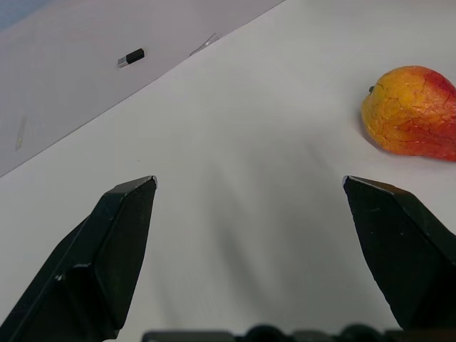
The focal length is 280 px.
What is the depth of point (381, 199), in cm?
8.0
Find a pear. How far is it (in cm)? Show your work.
Position in the image: (413, 110)
Edge pixels: (408, 66), (408, 155)
Size in pixels = 155 - 66 = 89 px
True size ≈ 5.4 cm
Distance = focal length × true size / size in pixels = 280 × 5.4 / 89 = 17.0 cm
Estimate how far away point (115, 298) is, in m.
0.067
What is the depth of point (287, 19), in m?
0.291
